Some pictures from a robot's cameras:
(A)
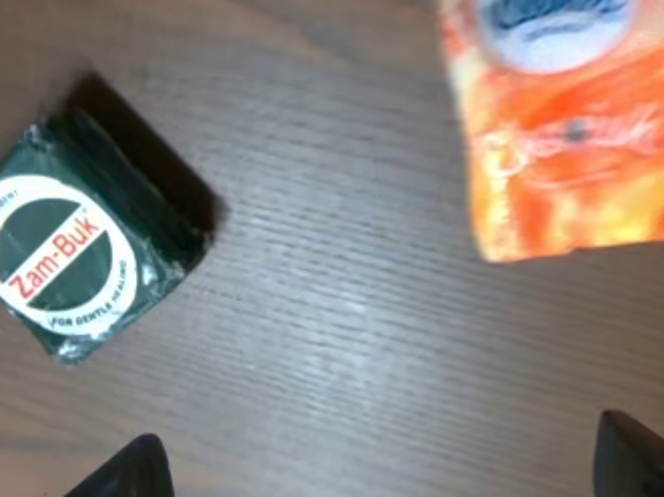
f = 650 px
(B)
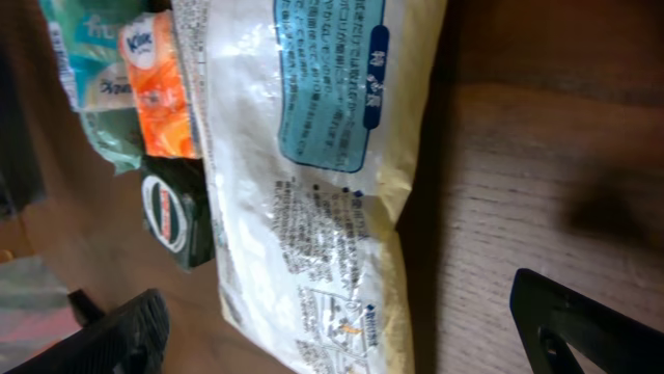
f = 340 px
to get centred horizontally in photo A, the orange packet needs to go left.
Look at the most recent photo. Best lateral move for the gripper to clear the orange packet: right.
